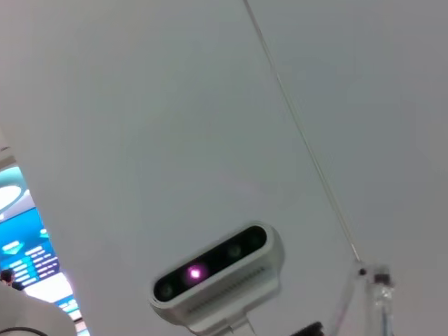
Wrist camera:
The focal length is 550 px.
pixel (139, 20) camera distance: 730mm
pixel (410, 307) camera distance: 679mm
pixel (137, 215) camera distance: 738mm
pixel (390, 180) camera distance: 675mm
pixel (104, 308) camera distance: 752mm
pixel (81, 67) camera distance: 749mm
